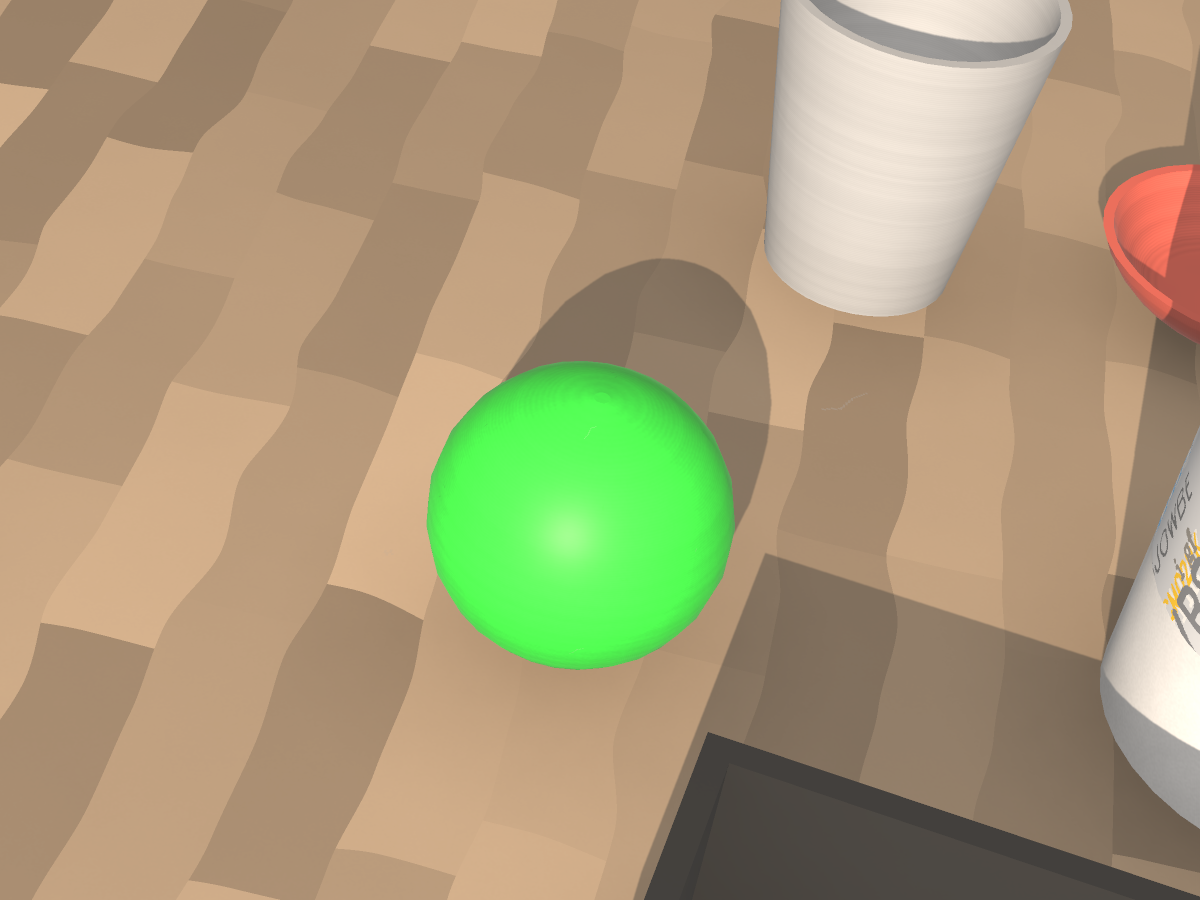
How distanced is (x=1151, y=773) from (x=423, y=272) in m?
0.232

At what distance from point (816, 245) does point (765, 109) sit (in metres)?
0.099

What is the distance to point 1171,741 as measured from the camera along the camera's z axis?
468 millimetres

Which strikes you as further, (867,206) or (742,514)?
(867,206)

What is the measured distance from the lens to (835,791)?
1.280 ft

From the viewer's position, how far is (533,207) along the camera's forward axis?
0.611 metres

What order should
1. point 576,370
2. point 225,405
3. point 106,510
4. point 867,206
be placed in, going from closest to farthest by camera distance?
point 576,370, point 106,510, point 225,405, point 867,206

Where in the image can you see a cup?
(895,138)

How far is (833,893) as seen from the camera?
1.327ft

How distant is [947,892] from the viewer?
39.5 centimetres

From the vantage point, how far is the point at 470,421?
0.456 m

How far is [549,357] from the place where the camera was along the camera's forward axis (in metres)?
0.562

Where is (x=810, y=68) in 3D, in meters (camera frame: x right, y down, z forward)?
(0.053, -0.097, 0.549)

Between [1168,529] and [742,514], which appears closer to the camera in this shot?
[1168,529]

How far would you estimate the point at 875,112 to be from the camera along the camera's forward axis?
544 mm

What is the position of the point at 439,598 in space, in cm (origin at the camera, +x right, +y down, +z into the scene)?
(-3.6, 3.4, 49.1)

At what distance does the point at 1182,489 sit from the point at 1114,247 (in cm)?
15.5

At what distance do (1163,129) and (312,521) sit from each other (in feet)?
1.090
